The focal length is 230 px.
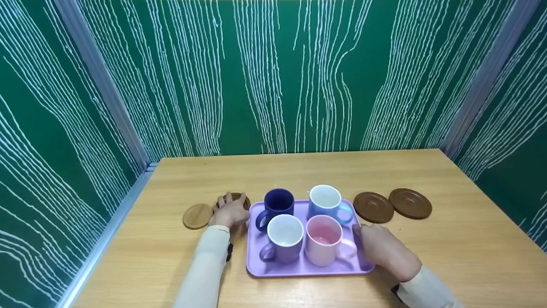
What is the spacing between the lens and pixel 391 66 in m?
0.696

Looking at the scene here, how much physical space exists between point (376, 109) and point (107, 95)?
91.5 centimetres

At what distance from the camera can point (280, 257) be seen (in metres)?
0.520

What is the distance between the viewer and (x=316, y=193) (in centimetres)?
59.2

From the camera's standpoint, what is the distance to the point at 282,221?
520mm

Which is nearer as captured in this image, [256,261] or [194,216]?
[256,261]

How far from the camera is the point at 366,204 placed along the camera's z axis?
0.666 m

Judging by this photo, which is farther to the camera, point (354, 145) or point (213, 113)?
point (354, 145)

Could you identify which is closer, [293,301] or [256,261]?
[293,301]

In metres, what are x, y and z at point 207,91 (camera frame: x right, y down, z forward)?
(-0.185, -0.214, 0.751)

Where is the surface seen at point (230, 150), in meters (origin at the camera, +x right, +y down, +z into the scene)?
(-0.132, -0.023, 0.910)

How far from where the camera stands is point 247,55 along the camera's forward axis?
680mm

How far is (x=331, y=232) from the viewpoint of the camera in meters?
0.538

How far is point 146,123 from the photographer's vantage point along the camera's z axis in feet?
2.745

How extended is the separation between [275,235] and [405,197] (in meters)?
0.443

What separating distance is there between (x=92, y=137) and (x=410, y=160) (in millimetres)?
1079

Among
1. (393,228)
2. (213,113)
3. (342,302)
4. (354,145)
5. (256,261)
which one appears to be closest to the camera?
(342,302)

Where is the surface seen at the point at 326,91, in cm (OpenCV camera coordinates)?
(21.1, -21.1, 74.3)

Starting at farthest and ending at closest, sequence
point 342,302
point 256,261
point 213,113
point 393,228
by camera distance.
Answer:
point 213,113
point 393,228
point 256,261
point 342,302

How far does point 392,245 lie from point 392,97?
0.516 m

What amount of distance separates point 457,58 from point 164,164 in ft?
3.463

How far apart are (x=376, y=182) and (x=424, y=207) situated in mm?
142

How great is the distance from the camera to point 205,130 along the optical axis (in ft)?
2.802
